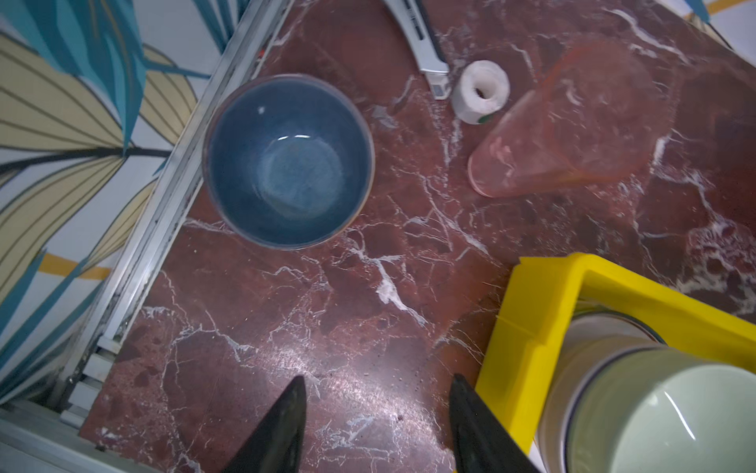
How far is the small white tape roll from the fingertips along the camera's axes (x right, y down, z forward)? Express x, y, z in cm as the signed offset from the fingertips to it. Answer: [11.5, -19.9, 19.8]
